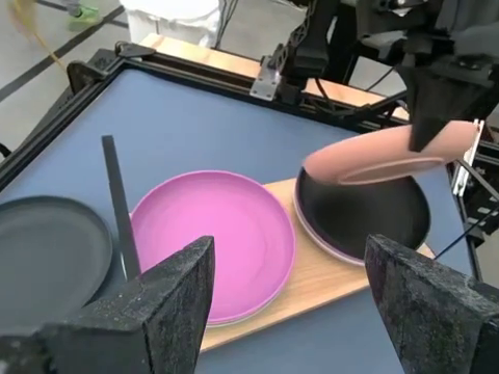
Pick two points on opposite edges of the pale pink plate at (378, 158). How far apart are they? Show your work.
Actual size ≈ 16.4 cm
Edge pixels: (305, 170), (474, 136)
Size in pixels = √((474 - 305)² + (170 - 136)²) = 172 px
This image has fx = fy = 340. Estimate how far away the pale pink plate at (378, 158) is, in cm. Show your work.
Distance from the camera = focal length · actual size / size in pixels = 340 · 16.4 / 172 = 32.4 cm
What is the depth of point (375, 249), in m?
0.10
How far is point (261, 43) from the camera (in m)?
2.48
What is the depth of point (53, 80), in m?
1.90
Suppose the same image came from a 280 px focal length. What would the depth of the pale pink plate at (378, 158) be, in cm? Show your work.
Distance from the camera = focal length · actual size / size in pixels = 280 · 16.4 / 172 = 26.7 cm
